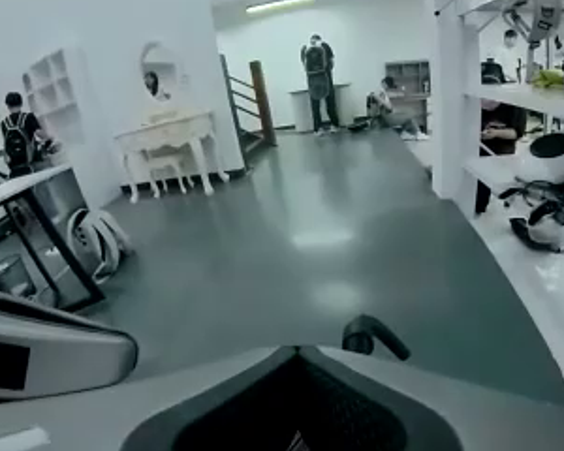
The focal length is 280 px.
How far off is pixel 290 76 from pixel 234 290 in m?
4.520

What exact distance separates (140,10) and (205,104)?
128.0 cm

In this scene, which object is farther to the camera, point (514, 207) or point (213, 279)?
point (514, 207)

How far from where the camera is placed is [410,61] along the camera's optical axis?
14.155ft

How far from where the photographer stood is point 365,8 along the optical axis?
405.6cm

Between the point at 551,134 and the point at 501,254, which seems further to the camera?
the point at 501,254

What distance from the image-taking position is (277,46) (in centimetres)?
454.2

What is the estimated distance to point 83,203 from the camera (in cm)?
302.0

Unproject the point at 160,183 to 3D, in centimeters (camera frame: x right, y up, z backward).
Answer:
(-141.9, 48.0, -318.2)

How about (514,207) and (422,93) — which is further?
(422,93)

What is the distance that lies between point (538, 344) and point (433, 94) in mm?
1493

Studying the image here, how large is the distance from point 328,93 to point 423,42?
2167 mm

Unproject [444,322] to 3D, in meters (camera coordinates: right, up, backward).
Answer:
(0.585, -0.361, -0.926)

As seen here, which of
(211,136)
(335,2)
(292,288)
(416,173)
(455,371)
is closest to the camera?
(455,371)

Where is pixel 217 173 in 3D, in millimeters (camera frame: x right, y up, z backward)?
(-724, 568, -3097)

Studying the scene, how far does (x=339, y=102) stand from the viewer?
478.0cm

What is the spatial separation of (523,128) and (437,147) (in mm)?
791

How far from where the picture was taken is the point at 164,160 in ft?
9.058

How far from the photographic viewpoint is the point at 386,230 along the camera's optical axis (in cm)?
155.5

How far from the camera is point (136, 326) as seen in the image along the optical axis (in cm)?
125.2

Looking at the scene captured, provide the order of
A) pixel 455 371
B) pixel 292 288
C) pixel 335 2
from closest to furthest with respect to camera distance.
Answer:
pixel 455 371 → pixel 292 288 → pixel 335 2

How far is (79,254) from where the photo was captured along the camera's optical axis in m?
1.607

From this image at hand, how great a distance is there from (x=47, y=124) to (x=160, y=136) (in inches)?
74.87
